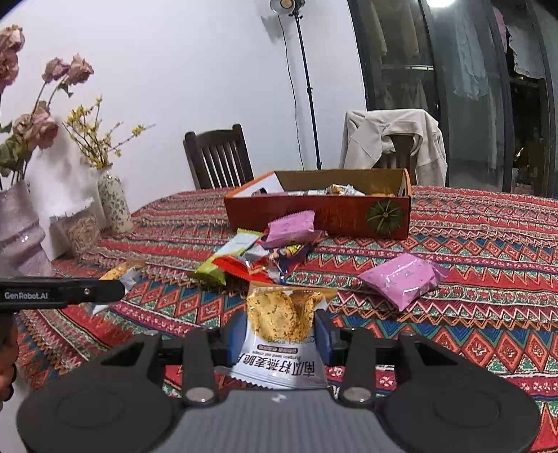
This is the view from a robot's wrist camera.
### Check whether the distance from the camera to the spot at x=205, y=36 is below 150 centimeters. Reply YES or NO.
YES

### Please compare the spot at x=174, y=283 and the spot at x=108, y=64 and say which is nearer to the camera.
The spot at x=174, y=283

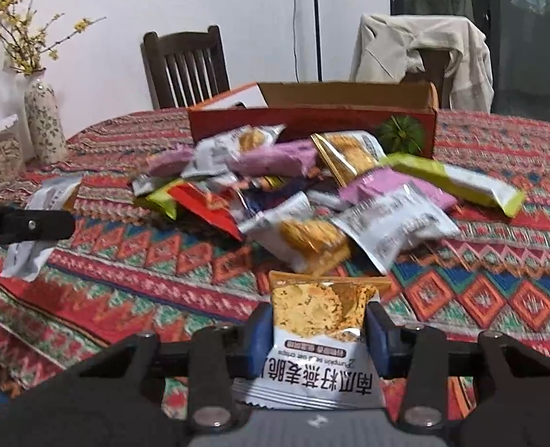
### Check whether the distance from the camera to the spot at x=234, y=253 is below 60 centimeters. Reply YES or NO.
YES

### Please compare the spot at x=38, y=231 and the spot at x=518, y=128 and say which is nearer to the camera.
The spot at x=38, y=231

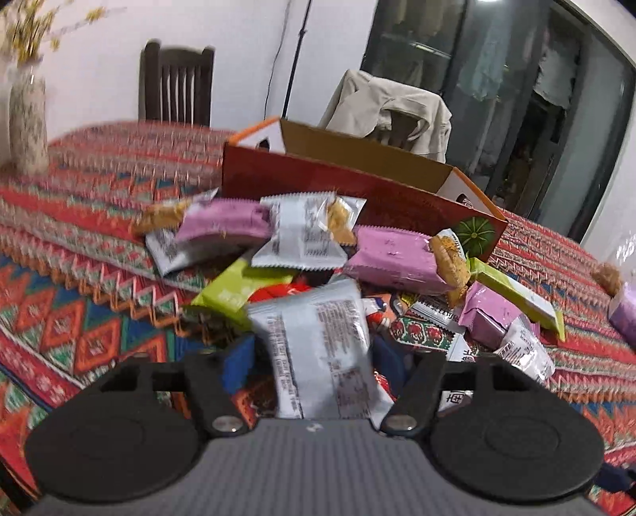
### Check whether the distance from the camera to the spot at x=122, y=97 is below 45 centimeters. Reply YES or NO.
NO

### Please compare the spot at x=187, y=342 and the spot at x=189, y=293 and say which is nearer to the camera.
The spot at x=187, y=342

